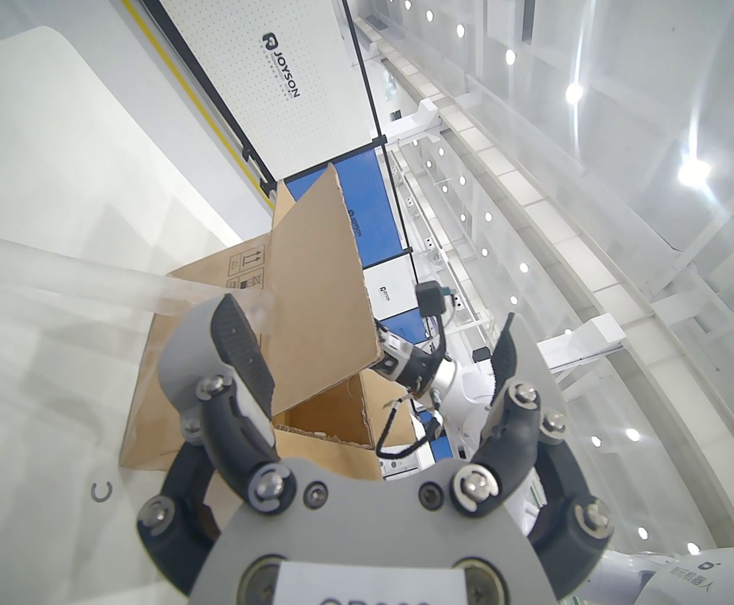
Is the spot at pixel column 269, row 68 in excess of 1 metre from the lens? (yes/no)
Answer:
Yes
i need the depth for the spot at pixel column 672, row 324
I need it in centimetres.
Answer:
It's about 369.9 centimetres away.
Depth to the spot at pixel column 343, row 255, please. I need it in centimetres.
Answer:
It's 23.0 centimetres away.
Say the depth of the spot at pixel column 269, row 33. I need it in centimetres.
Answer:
The spot at pixel column 269, row 33 sits about 162.1 centimetres away.
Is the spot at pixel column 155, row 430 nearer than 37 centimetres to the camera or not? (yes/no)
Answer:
Yes
